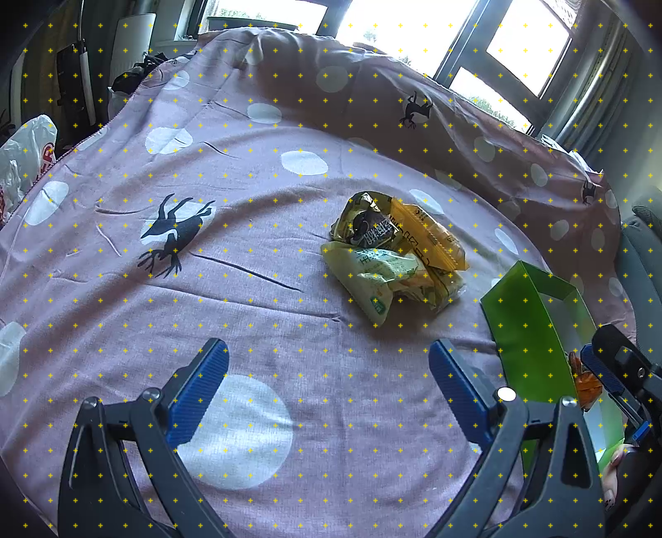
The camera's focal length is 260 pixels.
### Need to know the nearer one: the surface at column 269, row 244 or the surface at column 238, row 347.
The surface at column 238, row 347.

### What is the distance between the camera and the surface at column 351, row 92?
0.441 meters.

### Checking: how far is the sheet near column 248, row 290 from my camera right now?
0.178 meters.

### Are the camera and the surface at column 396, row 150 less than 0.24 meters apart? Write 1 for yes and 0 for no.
0

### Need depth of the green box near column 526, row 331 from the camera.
0.189 meters.

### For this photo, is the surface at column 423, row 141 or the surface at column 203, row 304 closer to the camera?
The surface at column 203, row 304.

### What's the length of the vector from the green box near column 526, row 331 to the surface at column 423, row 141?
0.452 meters.

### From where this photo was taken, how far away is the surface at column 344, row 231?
0.207 meters.

